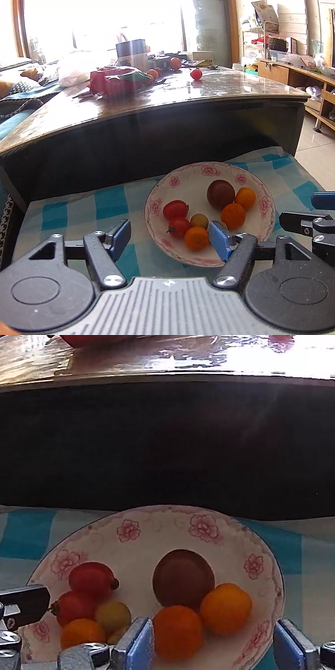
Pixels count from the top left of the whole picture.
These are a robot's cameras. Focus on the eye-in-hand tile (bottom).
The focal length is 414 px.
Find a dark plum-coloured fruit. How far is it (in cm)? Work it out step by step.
Location: (183, 578)
Edges: (153, 575), (215, 583)
Size in the image = sqrt((215 - 153)**2 + (583 - 575)**2) = 63 px
Physical size ~ 4.1 cm
Distance = focal length * physical size / size in the image = 414 * 4.1 / 63 = 26.9 cm
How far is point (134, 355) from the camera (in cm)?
31.5
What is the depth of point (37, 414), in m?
0.307
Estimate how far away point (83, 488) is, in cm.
35.4
